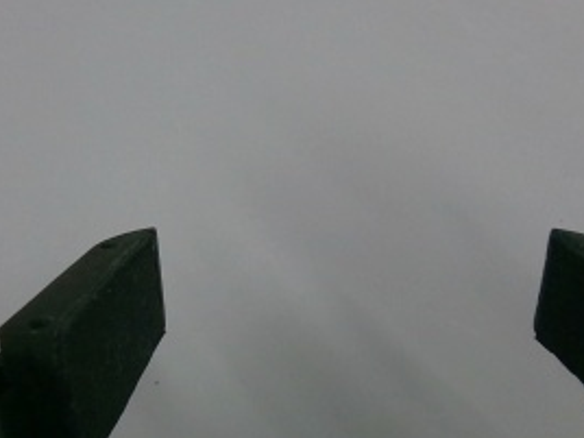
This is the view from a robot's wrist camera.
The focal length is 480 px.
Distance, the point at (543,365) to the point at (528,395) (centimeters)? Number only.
1.2
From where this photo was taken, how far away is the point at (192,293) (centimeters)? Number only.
13.7
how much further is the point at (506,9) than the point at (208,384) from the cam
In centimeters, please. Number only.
11.4
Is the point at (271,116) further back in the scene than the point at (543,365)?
Yes
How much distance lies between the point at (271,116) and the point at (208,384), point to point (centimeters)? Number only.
9.8
